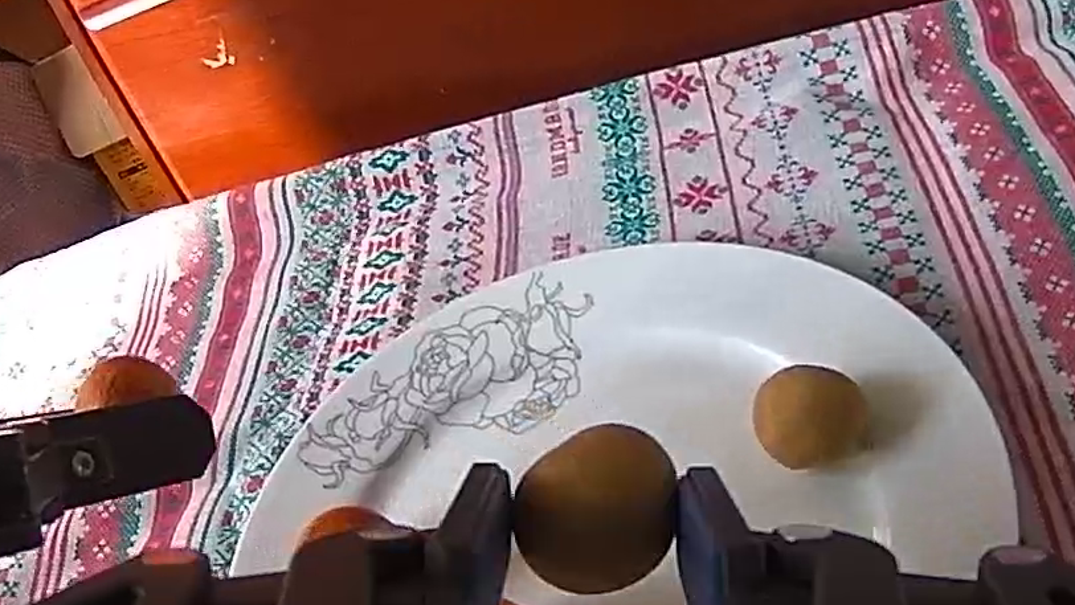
**Which horizontal direction in the camera image points from the tan fruit at pixel (809, 417) toward the brown-green fruit at pixel (597, 523): right or left?**
Left

**If you stood beside the camera facing the same way as the lens, which side is the white plate at pixel (972, 428) on, right or left?**
Right

**If the brown-green fruit at pixel (597, 523) and the tan fruit at pixel (809, 417) swapped places, would the brown-green fruit at pixel (597, 523) end up closer to the camera than it is now?**
No

**Going left to right through the image, is the brown-green fruit at pixel (597, 523) the first of the tan fruit at pixel (809, 417) and the brown-green fruit at pixel (597, 523) you would count?**
Yes

**Using a camera frame where z increases straight out from the lens, is the z value of the tan fruit at pixel (809, 417) larger than that of the brown-green fruit at pixel (597, 523)?**
Yes

